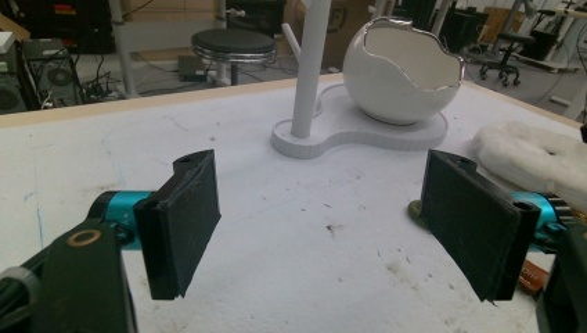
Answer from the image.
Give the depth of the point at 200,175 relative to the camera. approx. 8.4 cm
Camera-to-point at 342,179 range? approx. 27.9 cm
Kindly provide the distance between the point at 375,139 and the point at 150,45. approx. 165.2 cm
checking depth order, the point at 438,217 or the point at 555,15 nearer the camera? the point at 438,217
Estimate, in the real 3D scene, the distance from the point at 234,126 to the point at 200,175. approx. 25.7 cm
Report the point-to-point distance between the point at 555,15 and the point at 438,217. approx. 459.1 cm
